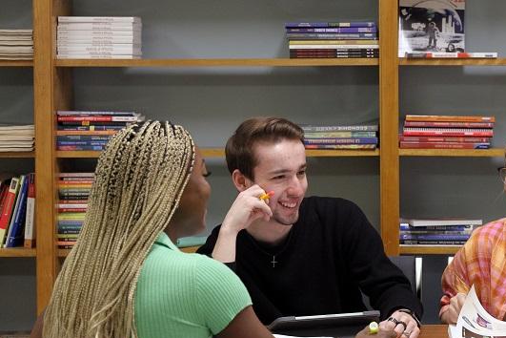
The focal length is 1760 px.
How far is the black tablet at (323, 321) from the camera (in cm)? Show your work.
Endpoints: (268, 325), (379, 318)
True size ≈ 26.3 cm
Apparent size = sqrt((379 - 268)^2 + (325 - 318)^2) = 111 px
Distance from the camera = focal length * true size / apparent size = 1760 * 26.3 / 111 = 417.0 cm
